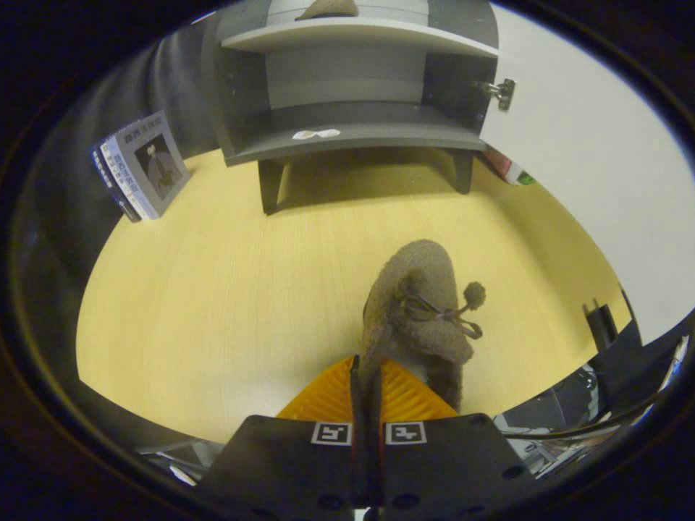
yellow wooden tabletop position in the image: column 226, row 289
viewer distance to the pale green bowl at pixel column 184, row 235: Not in view
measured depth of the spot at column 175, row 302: 9.8 inches
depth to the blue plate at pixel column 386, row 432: Blue plate not visible
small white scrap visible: True
